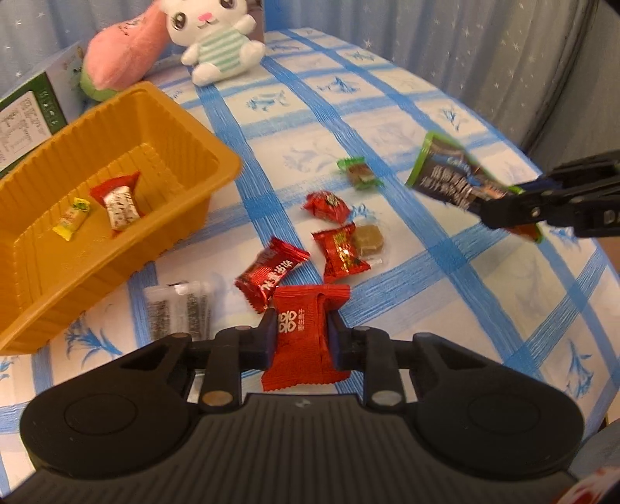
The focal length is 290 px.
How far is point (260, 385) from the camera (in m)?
0.160
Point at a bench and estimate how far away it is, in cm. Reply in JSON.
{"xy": [426, 295], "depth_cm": 19.8}
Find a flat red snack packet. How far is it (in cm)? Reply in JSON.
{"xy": [306, 337], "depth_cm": 13.8}
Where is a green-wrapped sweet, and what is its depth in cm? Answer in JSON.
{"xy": [359, 173], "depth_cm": 24.8}
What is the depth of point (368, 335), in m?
0.103
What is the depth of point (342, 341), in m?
0.108
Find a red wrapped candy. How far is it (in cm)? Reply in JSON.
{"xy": [271, 273], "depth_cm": 19.2}
